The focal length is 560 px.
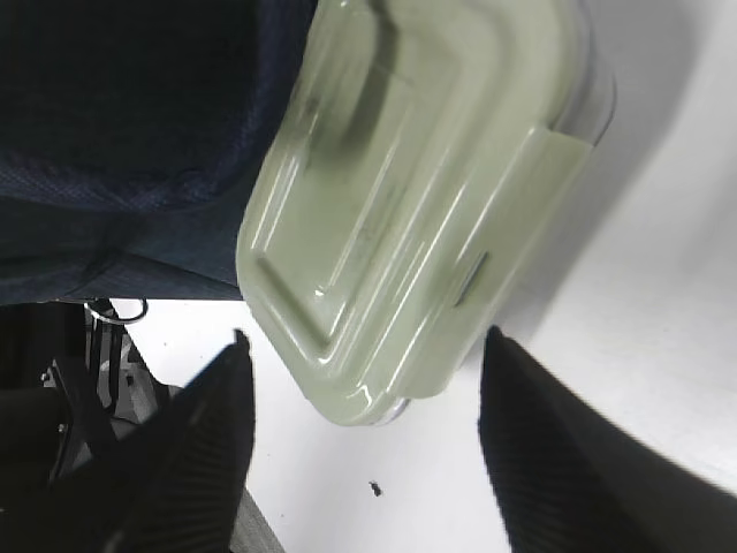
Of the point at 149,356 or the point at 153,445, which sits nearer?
the point at 153,445

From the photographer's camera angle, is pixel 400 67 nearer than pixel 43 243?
Yes

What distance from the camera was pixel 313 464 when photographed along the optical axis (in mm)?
282

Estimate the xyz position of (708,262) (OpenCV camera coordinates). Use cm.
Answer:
(9.1, 0.2, 15.3)

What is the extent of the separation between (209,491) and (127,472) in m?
0.021

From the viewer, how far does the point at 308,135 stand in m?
0.190

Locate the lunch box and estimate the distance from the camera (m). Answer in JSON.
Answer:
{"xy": [416, 207], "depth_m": 0.151}

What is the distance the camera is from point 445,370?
16.7 centimetres

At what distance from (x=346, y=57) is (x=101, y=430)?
41.8 centimetres

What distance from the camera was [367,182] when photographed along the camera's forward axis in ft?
0.549

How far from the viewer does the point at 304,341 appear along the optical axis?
187 mm

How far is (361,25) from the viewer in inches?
6.71

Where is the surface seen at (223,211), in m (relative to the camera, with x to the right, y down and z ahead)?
(-0.062, -0.019, 0.239)

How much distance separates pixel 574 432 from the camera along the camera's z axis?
81 millimetres

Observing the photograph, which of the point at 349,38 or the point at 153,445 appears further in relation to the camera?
the point at 349,38

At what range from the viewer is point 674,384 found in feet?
0.524

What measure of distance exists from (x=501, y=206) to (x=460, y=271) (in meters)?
0.020

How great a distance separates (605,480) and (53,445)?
0.526 meters
